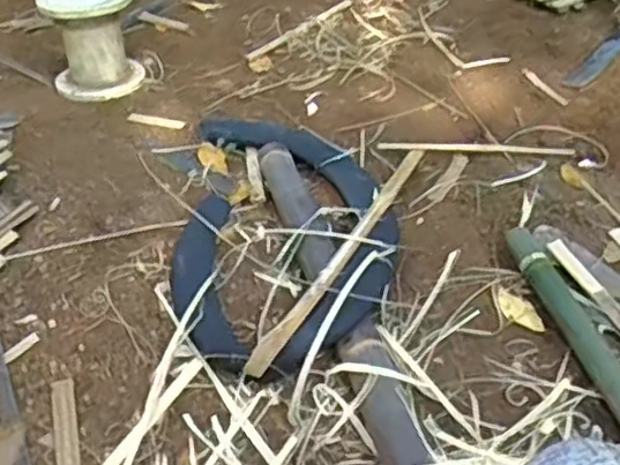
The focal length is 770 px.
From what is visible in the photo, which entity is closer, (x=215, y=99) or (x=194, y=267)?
(x=194, y=267)

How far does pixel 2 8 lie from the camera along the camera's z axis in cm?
219.1

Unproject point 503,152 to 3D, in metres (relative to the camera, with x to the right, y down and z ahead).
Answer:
(0.349, -0.143, 1.404)

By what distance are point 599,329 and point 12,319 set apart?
2.740 ft

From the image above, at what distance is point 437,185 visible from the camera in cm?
136.5

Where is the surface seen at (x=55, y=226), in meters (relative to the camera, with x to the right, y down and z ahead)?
(-0.413, -0.009, 1.237)

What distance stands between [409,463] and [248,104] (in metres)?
0.970

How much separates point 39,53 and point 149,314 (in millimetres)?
1033

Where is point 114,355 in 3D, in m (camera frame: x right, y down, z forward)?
(-0.276, 0.175, 1.076)

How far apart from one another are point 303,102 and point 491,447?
3.060 ft

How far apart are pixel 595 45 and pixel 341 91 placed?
0.592 metres

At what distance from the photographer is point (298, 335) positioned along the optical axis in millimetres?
1008

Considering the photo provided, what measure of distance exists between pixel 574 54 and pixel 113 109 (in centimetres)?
102.8

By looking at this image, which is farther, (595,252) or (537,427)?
(595,252)

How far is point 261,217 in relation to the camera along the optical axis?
1.329 meters

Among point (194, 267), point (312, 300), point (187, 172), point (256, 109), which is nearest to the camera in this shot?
point (312, 300)

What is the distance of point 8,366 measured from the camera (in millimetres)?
1041

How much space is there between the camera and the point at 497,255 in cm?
122.9

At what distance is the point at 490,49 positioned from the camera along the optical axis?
181.6 cm

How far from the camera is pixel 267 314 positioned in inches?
45.75

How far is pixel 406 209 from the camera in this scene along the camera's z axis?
4.309 ft

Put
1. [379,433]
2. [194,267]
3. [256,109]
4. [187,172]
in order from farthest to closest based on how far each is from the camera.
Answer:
[256,109]
[187,172]
[194,267]
[379,433]

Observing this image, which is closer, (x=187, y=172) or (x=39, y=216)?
(x=39, y=216)
